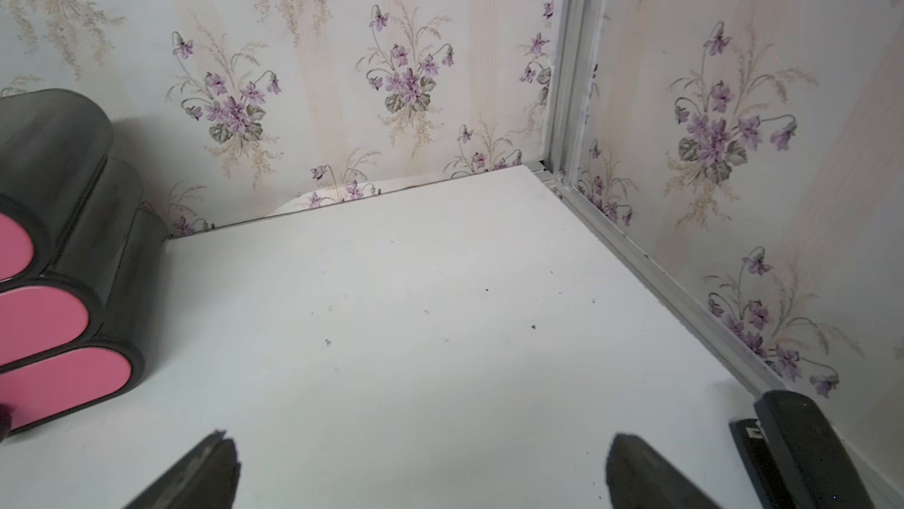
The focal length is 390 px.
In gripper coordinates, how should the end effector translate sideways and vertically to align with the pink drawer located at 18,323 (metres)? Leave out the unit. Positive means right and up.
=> (-0.262, -0.076)
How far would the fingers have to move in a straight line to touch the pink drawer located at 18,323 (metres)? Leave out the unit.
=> 0.306
